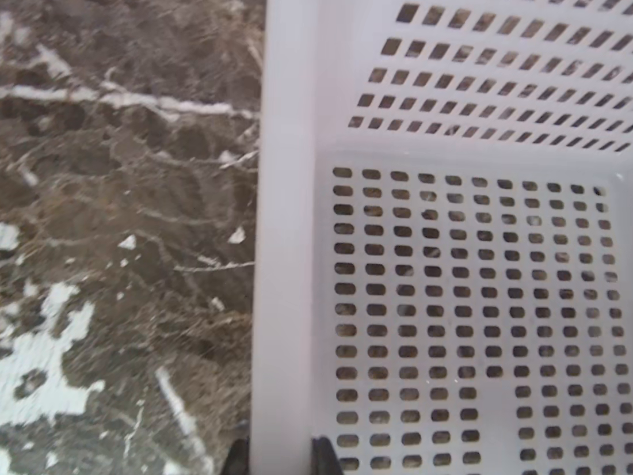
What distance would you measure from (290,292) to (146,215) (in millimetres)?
125

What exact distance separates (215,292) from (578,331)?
0.200 m

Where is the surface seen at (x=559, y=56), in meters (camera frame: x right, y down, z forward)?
(0.098, -0.069, 0.170)

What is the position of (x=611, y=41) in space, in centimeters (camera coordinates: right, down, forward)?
(11.4, -7.2, 16.5)

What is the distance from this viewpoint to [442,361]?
0.676 ft

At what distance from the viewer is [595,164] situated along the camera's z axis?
0.244 m

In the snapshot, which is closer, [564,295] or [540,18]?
[540,18]

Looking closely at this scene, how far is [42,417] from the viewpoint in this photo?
6.23 inches

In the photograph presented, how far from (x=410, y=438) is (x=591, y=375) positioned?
0.110 metres

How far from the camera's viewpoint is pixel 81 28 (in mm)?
189

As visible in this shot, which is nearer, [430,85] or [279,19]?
[279,19]

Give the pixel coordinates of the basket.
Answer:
(278, 194)

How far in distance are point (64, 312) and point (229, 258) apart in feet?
0.259

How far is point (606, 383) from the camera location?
9.06 inches

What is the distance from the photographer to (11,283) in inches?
6.40

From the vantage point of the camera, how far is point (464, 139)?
0.704ft

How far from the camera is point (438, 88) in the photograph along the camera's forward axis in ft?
0.595

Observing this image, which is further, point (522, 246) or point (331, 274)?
point (522, 246)
